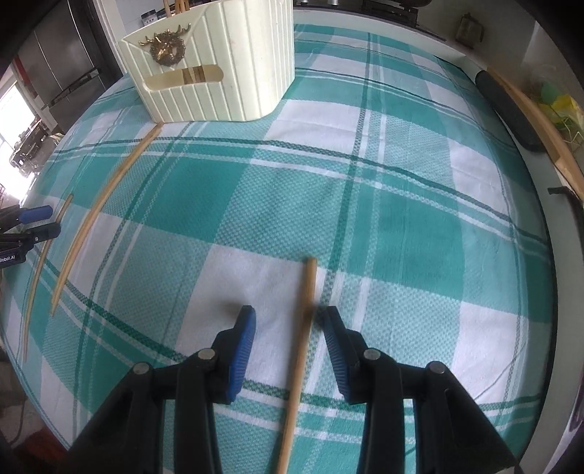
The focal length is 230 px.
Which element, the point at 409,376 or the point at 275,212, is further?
the point at 275,212

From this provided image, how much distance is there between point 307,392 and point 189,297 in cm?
9.2

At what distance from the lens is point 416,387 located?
63mm

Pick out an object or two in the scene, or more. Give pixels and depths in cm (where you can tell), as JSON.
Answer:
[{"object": "cutting board", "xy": [540, 120]}, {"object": "fridge", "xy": [55, 66]}, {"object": "holder", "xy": [219, 73], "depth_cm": 13.7}]

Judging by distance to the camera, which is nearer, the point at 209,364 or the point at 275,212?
the point at 209,364

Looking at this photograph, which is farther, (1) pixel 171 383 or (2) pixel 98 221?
(2) pixel 98 221

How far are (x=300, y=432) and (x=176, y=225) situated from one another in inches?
6.32

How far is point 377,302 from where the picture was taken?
0.411 ft

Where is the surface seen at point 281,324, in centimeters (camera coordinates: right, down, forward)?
(-0.4, 4.1, 12.4)

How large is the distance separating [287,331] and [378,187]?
0.394 ft

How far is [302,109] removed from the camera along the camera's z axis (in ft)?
0.627

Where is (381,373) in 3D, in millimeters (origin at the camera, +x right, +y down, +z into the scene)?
(32, 42, 65)

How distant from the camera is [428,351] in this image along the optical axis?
0.111 m

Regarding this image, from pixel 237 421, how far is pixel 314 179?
0.170m

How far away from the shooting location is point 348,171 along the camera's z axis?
0.160 m

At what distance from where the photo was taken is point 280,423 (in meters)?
0.102

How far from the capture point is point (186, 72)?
0.134 m

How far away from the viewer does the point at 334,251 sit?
0.453 feet
